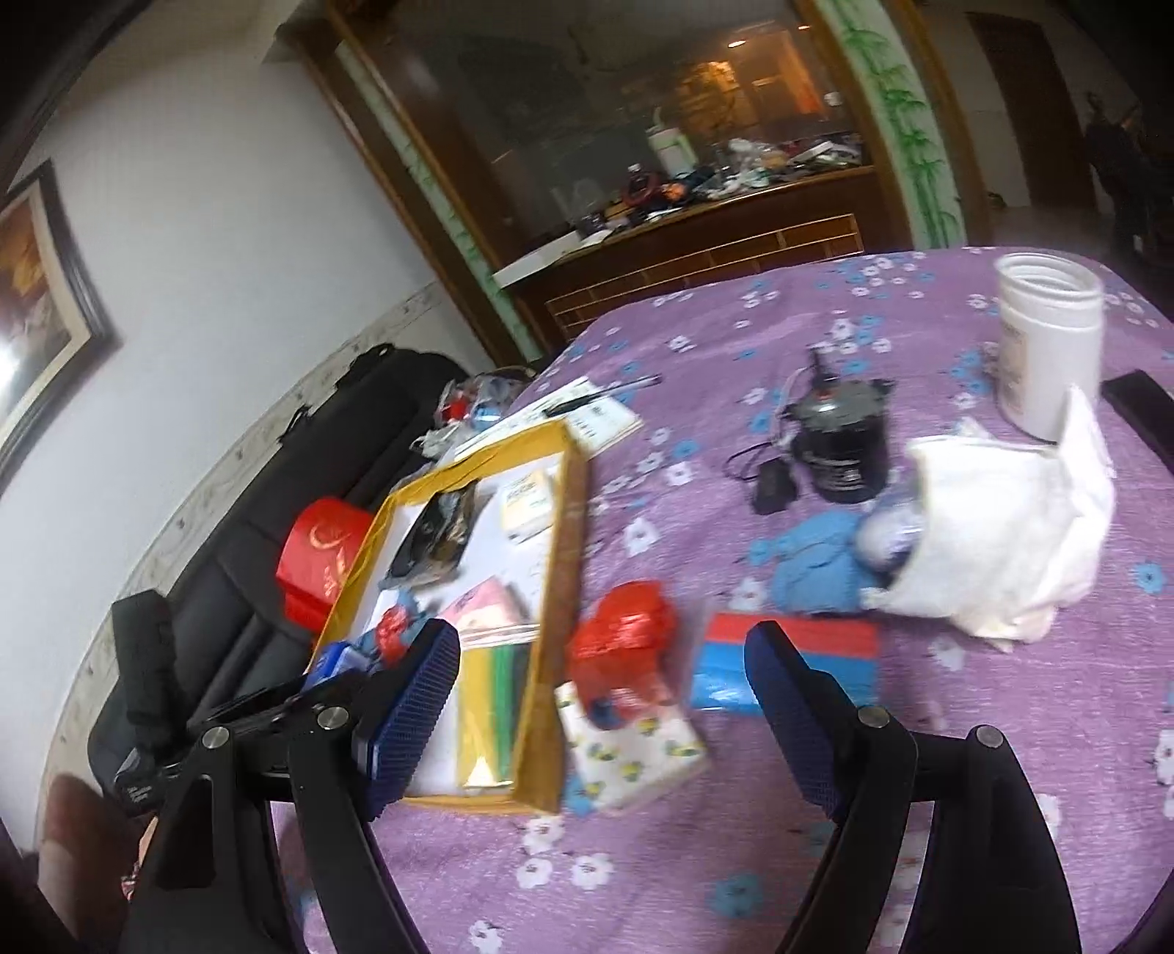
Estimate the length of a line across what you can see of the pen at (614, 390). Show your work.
Physical size ≈ 14.2 cm
Opposite edges: (543, 413), (661, 376)
Size in pixels = √((661 − 543)² + (413 − 376)²) = 124 px
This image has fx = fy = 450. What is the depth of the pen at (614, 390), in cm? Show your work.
Distance from the camera = focal length × physical size / size in pixels = 450 × 14.2 / 124 = 51.5 cm
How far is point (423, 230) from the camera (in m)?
1.353
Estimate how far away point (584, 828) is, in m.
0.174
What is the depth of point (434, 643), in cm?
10.1
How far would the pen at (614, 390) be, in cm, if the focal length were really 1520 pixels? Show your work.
Distance from the camera = focal length × physical size / size in pixels = 1520 × 14.2 / 124 = 174.1 cm
